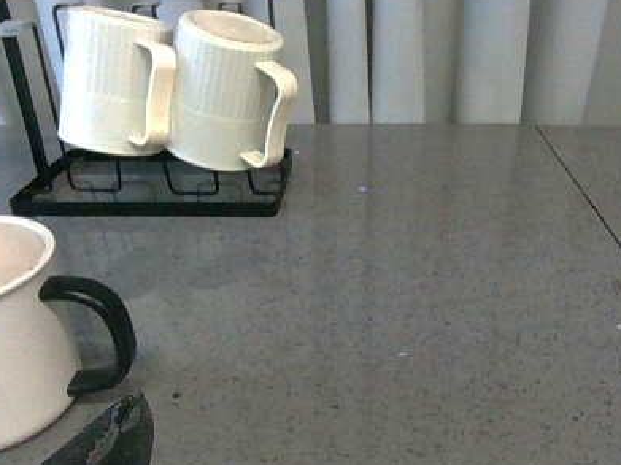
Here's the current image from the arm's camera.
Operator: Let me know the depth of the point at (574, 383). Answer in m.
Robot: It's about 0.332 m away.
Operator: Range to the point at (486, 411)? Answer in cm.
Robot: Estimated at 31.5 cm.
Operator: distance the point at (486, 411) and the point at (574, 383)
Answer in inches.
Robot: 2.2 in or so.
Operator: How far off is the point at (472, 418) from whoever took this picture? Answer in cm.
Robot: 31.1 cm or so.
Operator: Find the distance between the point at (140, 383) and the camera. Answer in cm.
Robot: About 34.4 cm from the camera.
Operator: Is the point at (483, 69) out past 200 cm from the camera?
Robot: no
